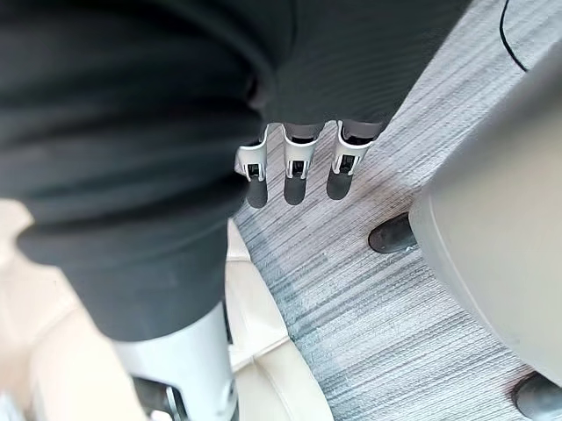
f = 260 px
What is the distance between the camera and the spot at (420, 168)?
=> 530 millimeters
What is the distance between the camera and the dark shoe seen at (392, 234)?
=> 522 millimeters
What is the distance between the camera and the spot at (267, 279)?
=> 674 millimeters
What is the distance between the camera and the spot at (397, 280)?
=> 548 millimeters
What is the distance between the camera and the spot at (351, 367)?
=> 584 millimeters
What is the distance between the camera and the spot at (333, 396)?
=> 598 millimeters
